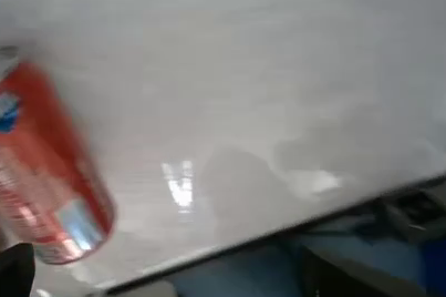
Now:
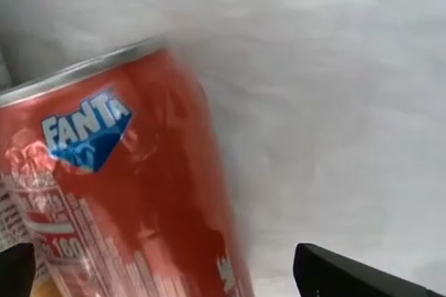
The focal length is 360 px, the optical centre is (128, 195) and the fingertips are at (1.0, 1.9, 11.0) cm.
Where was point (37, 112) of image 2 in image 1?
out of view
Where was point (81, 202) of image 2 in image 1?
[4, 149]
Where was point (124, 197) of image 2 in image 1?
[22, 142]
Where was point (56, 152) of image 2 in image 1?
out of view
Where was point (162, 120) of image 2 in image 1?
[37, 99]
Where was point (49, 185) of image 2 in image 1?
out of view
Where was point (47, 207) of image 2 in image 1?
out of view
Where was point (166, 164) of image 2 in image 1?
[43, 121]
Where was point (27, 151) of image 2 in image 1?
out of view
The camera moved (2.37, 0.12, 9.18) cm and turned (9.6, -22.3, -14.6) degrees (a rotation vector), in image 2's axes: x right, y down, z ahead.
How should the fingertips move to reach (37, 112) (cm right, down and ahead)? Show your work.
Match in image 1: out of view, so can't triangulate
Depth ≈ 9.1 cm
Right of the camera = (x - centre x) * depth / focal length = (37 - 128) * 9.1 / 360 = -2.3 cm
Down from the camera = (y - centre y) * depth / focal length = (112 - 195) * 9.1 / 360 = -2.1 cm
From the fingertips = (right, down, depth) - fingertips = (-2.3, -2.1, 9.1) - (1.0, 1.9, 11.0) = (-3.3, -4.0, -1.9) cm
Would closing now pinch that exact spot? no
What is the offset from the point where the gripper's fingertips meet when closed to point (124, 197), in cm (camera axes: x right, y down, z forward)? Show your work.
Match in image 1: (22, 142)
Lens distortion: small
Corrected for the turn = (22, 142) rotated by (-9.6, 22.3, 14.6) degrees = (173, 197)
Parallax in x = 173 - 124 = 49 px
Pixels from centre = 173 - 128 = 45 px
Depth = (focal length * move right - pixels from centre * move ahead) / parallax = (360 * 2.37 - 45 * 9.18) / 49 = (853.2 - 413.1) / 49 = 440.1 / 49 = 9.0 cm
Right of the camera = (x - centre x) * depth / focal length = (124 - 128) * 9.0 / 360 = -0.1 cm
Down from the camera = (y - centre y) * depth / focal length = (197 - 195) * 9.0 / 360 = 0.1 cm
From the fingertips = (right, down, depth) - fingertips = (-0.1, 0.1, 9.0) - (1.0, 1.9, 11.0) = (-1.1, -1.8, -2.0) cm
Would closing now pinch that exact spot? no
